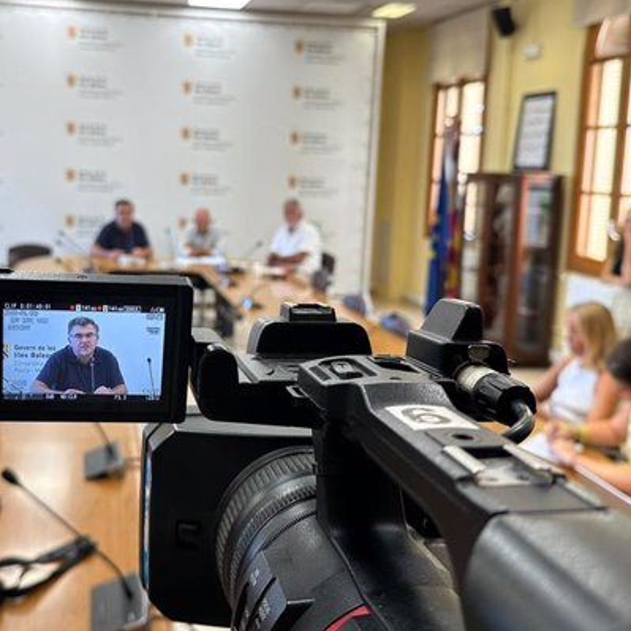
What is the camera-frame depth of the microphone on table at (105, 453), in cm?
227.0
